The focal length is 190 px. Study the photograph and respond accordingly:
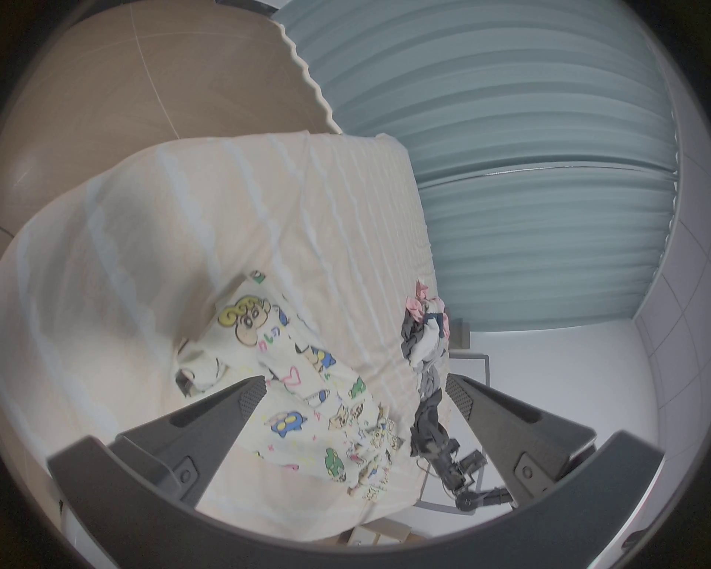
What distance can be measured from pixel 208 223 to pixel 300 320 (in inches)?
5.43

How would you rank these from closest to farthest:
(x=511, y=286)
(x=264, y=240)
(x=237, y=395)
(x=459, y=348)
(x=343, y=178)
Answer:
(x=237, y=395) < (x=264, y=240) < (x=343, y=178) < (x=511, y=286) < (x=459, y=348)

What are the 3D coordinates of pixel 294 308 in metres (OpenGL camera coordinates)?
(-0.074, -0.029, -0.231)

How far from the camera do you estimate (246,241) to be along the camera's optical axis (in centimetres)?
17.9

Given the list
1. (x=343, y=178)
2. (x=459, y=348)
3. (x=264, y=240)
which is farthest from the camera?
(x=459, y=348)

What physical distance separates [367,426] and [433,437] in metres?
0.57

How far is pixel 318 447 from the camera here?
20.8 cm

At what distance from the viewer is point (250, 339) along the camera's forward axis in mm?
147

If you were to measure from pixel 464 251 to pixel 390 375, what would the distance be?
1.28m

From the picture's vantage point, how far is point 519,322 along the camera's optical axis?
5.378ft

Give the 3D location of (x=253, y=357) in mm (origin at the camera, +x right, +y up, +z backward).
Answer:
(-87, -62, -147)

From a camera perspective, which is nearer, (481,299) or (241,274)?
(241,274)

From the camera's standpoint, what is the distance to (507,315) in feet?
5.39

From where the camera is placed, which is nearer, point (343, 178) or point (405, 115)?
point (343, 178)

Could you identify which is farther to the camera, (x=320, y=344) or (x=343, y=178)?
(x=343, y=178)

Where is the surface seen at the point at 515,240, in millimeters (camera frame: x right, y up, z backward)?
(1186, 321, -1139)

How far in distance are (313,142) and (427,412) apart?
3.409 feet

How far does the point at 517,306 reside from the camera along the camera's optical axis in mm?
1510

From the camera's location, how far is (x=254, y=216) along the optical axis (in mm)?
188

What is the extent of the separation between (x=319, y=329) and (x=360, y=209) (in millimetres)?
272

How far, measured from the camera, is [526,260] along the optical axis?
119.3cm

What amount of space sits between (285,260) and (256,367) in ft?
0.41

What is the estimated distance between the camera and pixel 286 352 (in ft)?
0.59
